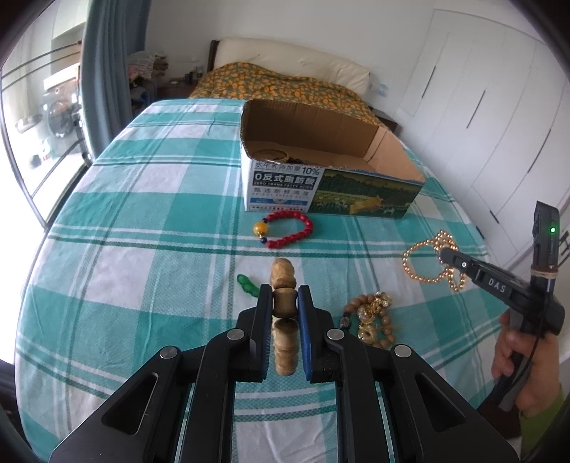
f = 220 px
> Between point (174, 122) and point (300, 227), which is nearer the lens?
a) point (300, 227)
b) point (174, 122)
a
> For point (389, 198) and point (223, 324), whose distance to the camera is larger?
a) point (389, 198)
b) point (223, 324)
a
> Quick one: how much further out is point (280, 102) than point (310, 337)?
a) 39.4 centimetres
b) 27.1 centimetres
b
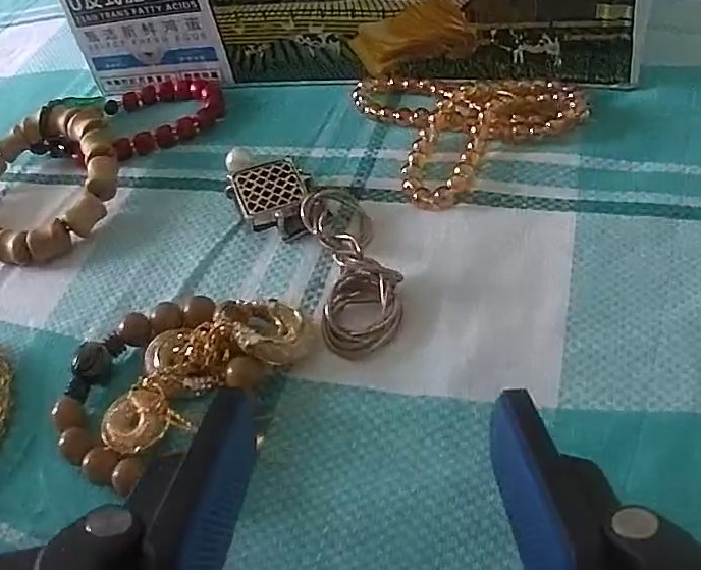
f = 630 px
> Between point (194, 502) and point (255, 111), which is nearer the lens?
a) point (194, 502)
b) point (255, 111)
a
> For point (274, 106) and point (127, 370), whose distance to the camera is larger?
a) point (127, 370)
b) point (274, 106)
b
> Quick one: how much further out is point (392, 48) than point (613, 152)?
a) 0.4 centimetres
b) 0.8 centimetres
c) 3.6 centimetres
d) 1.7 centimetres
c
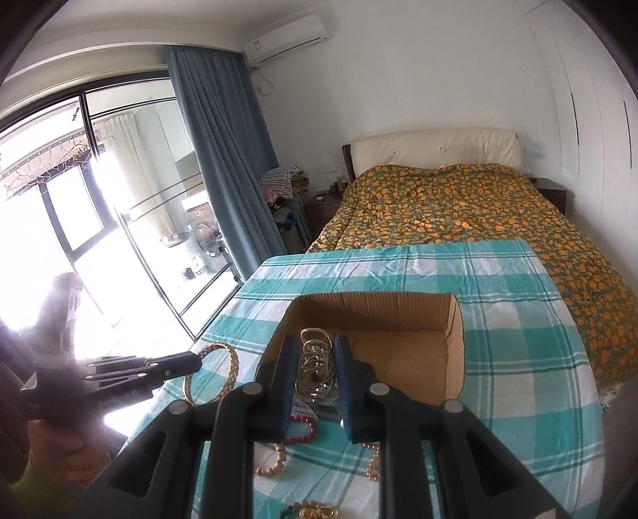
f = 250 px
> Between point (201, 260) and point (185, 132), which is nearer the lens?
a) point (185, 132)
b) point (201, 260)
a
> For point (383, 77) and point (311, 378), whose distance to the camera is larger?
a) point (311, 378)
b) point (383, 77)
b
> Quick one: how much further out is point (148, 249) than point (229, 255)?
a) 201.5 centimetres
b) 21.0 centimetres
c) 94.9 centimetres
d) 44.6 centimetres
d
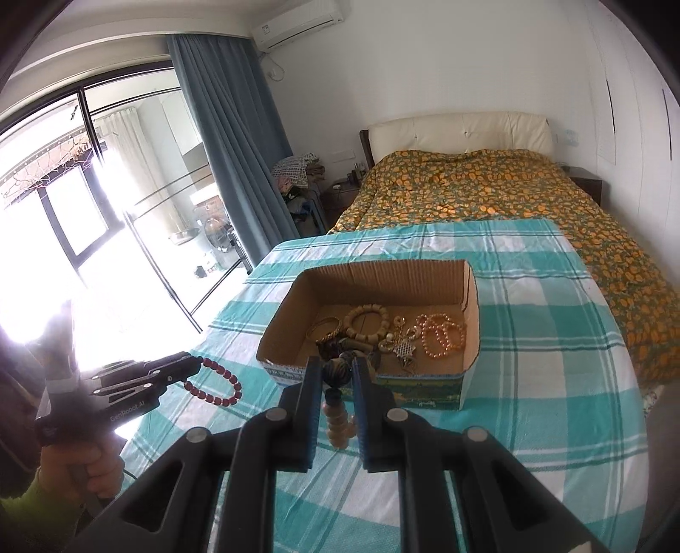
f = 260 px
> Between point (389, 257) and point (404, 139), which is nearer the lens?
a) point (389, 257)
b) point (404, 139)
a
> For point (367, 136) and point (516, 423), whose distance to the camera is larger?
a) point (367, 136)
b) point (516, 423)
a
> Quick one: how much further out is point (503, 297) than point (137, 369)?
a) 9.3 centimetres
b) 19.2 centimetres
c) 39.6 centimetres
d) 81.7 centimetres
b
